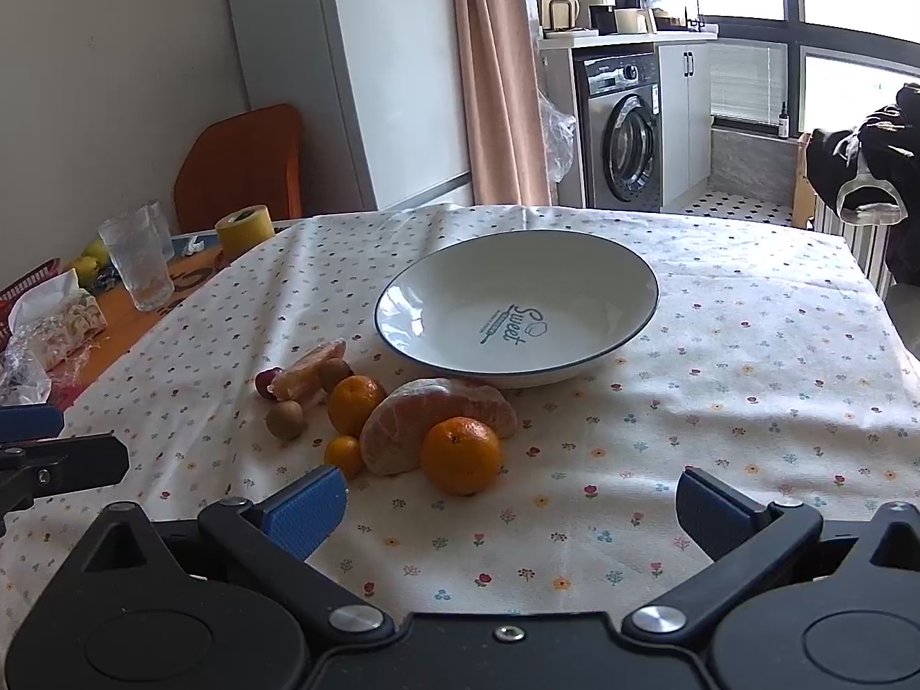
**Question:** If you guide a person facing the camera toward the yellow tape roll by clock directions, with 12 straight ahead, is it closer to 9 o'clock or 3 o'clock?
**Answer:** 3 o'clock

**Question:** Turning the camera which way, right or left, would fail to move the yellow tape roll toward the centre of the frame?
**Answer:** Right

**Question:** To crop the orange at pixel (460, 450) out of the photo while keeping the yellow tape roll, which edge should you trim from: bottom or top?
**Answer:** Bottom

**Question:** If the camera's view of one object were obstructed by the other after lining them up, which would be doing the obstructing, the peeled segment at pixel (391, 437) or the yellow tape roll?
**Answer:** The peeled segment

